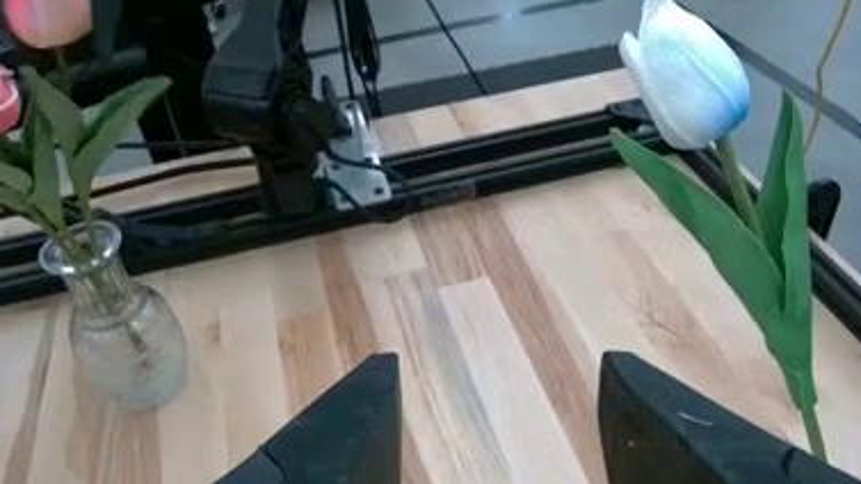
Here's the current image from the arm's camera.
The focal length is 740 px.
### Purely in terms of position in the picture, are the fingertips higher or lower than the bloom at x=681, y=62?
lower

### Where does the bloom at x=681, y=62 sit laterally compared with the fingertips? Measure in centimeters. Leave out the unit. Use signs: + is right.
6

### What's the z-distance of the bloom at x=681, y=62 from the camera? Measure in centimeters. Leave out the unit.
22

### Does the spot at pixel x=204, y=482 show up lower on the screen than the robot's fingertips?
yes

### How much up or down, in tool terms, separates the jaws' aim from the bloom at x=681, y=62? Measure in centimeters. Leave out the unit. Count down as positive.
-3

